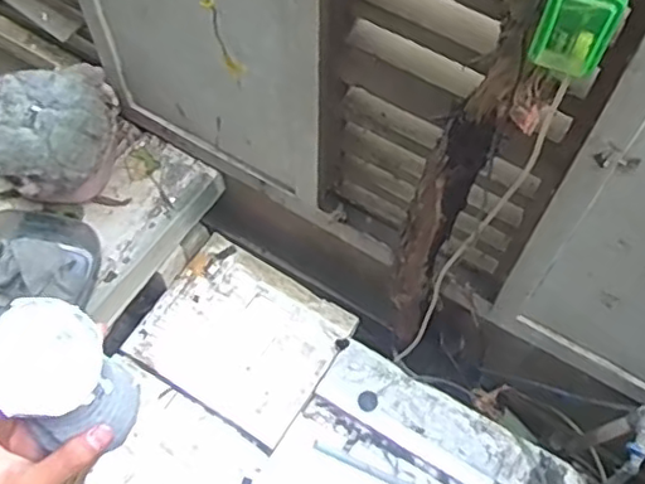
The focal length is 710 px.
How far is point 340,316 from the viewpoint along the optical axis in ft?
4.78

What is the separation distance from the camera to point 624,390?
4.064 ft

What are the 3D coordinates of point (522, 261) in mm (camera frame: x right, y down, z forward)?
(313, 31, 1111)

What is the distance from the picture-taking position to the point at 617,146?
81.5 centimetres

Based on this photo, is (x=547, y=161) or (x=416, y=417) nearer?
(x=547, y=161)

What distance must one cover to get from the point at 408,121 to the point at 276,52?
22.2cm

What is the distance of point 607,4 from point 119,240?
3.338ft

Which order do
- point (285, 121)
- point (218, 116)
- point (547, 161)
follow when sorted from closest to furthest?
point (547, 161)
point (285, 121)
point (218, 116)

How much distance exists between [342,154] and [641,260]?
0.52 meters

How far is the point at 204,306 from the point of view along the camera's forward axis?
4.773 feet

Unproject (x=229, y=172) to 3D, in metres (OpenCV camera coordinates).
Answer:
(-0.185, -0.140, 1.419)

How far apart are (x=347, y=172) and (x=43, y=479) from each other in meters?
0.89

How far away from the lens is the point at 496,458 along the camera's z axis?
1.34 metres

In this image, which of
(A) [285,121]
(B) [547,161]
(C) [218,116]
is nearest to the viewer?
(B) [547,161]

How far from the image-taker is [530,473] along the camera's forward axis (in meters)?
1.32

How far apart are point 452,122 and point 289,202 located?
0.54 meters

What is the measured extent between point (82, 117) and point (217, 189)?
1.126ft

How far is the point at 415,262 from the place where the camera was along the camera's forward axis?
1.13 meters

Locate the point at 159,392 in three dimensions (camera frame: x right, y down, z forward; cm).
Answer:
(-31.3, 28.9, 136.9)

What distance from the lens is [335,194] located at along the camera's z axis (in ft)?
4.32

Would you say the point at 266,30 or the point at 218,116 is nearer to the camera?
the point at 266,30

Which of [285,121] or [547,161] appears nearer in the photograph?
[547,161]

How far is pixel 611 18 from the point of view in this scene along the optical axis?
576 mm
